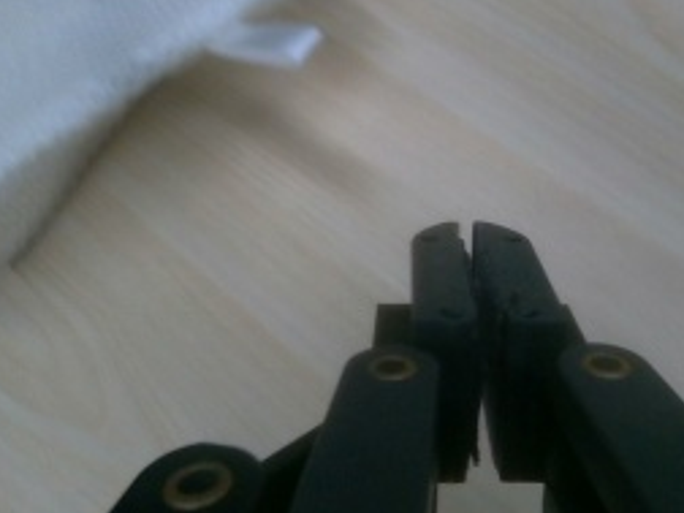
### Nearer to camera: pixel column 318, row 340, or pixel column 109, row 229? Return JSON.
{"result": "pixel column 318, row 340"}

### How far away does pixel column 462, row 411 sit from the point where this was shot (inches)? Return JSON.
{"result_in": 3.1}

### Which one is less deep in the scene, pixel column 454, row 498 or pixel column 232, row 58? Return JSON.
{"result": "pixel column 454, row 498"}

